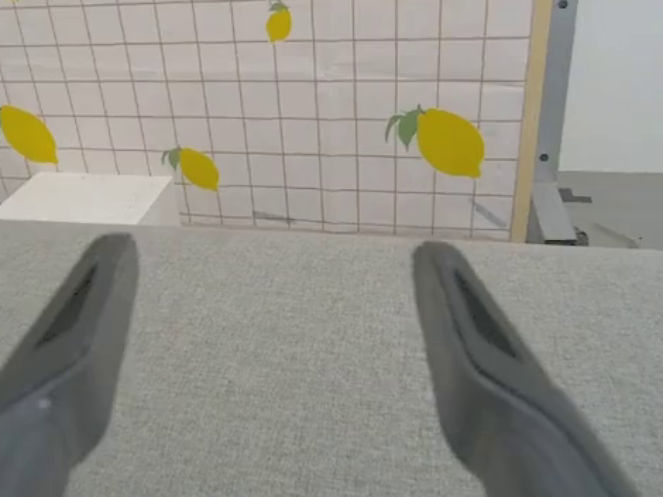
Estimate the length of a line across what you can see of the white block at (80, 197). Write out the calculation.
Actual size ≈ 24.1 cm
Edge pixels: (11, 195), (179, 201)
Size in the image = √((179 − 11)² + (201 − 195)²) = 168 px
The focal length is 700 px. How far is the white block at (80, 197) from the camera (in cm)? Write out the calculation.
Depth = focal length × actual size / size in the image = 700 × 24.1 / 168 = 100.4 cm
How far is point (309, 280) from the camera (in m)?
0.35
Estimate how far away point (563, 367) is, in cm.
27.5
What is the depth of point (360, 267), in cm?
36.5
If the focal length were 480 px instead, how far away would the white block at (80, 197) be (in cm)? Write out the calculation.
Depth = focal length × actual size / size in the image = 480 × 24.1 / 168 = 68.9 cm
